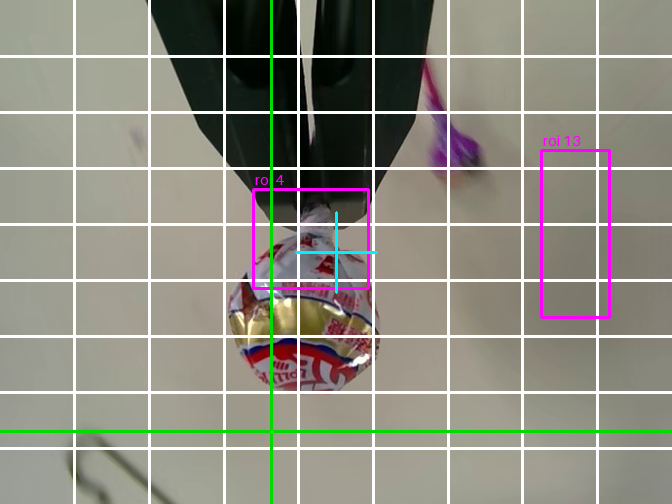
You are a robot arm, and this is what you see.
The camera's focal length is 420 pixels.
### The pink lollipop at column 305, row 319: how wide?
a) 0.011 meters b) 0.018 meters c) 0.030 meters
c

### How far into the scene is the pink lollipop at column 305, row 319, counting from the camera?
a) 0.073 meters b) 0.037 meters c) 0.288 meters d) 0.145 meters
a

